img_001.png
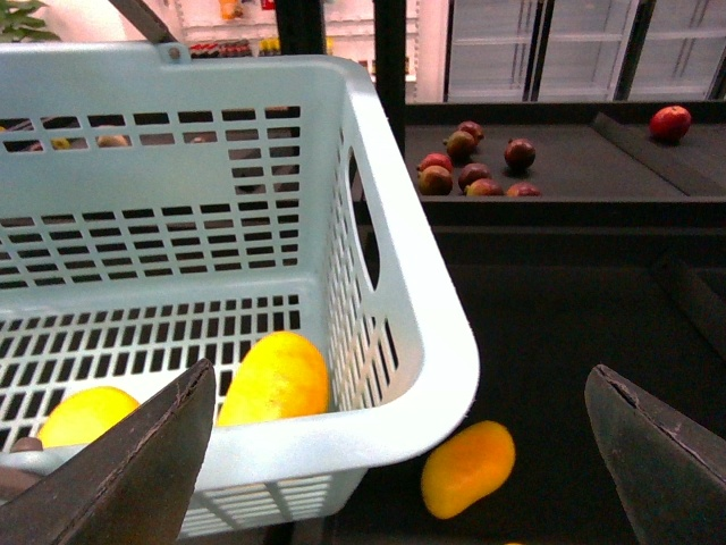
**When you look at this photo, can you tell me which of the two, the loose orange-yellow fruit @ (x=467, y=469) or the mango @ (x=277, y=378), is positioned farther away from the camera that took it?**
Probably the loose orange-yellow fruit.

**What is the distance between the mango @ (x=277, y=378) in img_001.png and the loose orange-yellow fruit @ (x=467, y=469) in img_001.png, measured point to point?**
Close to 22.5cm.

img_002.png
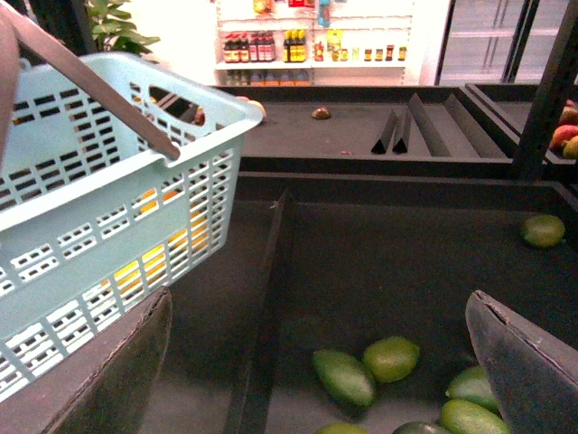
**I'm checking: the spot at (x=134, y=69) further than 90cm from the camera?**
No

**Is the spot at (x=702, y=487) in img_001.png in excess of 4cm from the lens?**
Yes

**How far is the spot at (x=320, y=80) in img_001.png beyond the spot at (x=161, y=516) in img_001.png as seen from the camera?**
Just about 21.8cm.

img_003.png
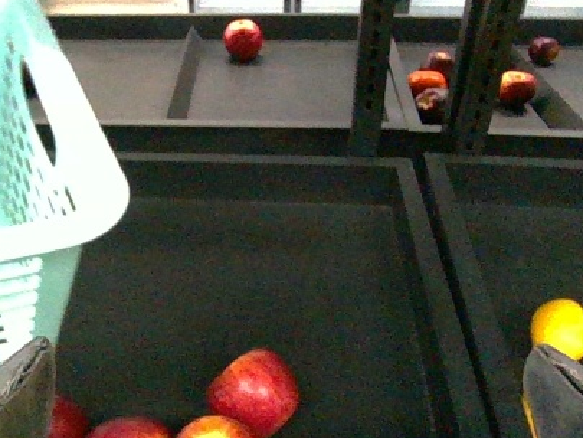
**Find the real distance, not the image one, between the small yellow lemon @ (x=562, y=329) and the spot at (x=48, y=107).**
I'd say 52.9cm.

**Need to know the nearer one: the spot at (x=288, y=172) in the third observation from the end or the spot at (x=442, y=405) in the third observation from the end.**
The spot at (x=442, y=405) in the third observation from the end is closest.

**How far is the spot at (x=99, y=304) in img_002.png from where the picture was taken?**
It's roughly 31.2cm from the lens.

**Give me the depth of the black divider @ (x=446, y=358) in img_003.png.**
54.3cm or so.

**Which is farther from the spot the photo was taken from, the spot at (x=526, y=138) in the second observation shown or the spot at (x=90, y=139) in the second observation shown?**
That would be the spot at (x=526, y=138) in the second observation shown.

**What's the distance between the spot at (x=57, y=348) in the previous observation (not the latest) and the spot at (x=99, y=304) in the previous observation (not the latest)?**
Close to 4.5cm.

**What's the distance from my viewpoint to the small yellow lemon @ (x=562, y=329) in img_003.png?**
I'd say 59.9cm.

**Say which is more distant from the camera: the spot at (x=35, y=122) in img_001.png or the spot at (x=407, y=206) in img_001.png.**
The farther one is the spot at (x=35, y=122) in img_001.png.

